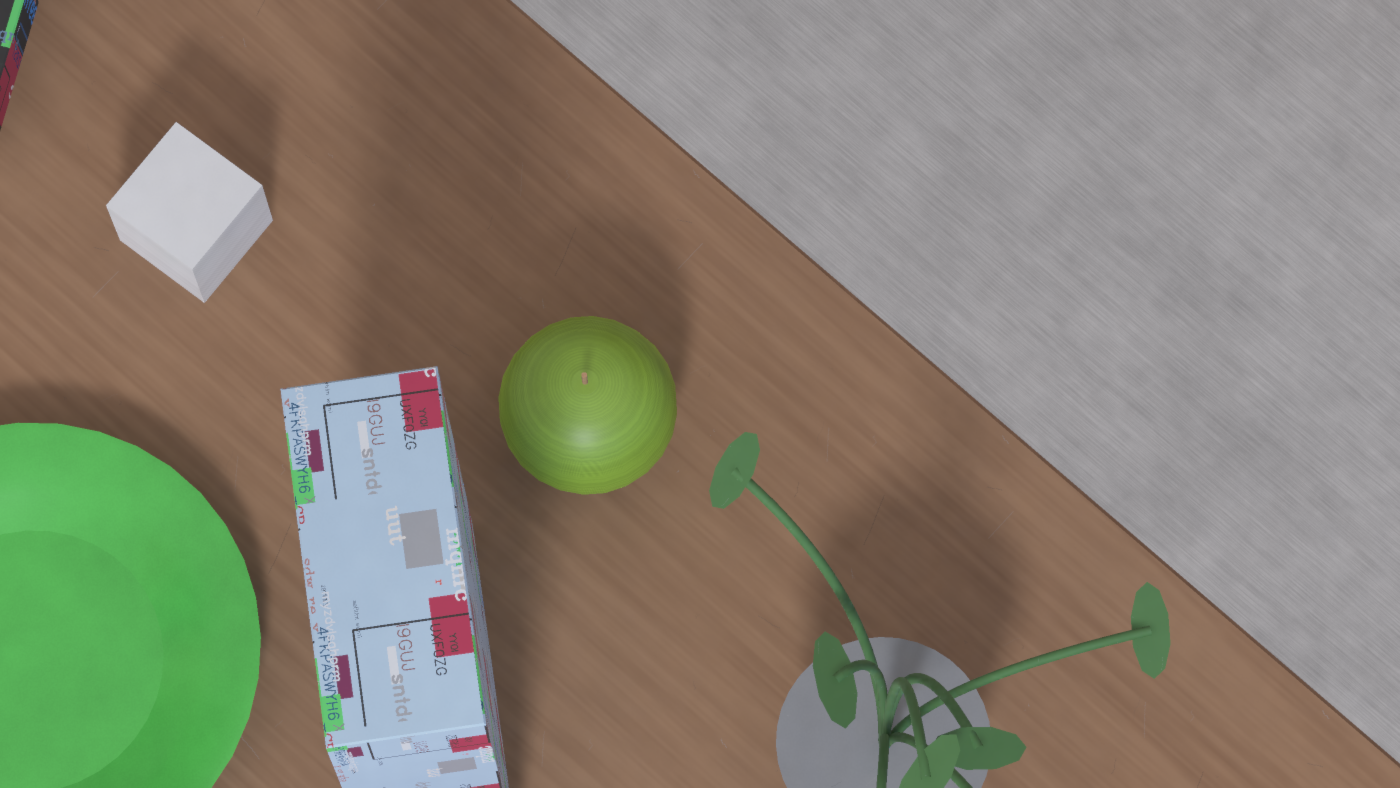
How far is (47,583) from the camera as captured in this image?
2.143 meters

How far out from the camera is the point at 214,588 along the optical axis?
2130 millimetres

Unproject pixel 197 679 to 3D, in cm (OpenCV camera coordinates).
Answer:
(-21.8, 12.4, 212.4)

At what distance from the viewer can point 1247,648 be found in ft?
6.996

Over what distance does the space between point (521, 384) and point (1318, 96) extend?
1.010 metres

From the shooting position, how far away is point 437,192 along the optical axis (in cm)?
219.6

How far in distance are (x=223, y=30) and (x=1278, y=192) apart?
3.097 ft

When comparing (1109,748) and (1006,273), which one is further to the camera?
(1006,273)

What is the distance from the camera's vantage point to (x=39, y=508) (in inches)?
84.62

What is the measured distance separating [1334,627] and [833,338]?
2.639 feet

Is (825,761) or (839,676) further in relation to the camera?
(825,761)

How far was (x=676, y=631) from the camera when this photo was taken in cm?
213.8

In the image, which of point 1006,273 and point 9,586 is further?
point 1006,273

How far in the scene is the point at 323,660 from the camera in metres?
1.887

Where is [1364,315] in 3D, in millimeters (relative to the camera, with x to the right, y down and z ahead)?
(400, -47, 2951)

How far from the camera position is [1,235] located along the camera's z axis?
219.3 cm

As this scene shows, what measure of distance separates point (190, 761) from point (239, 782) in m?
0.026
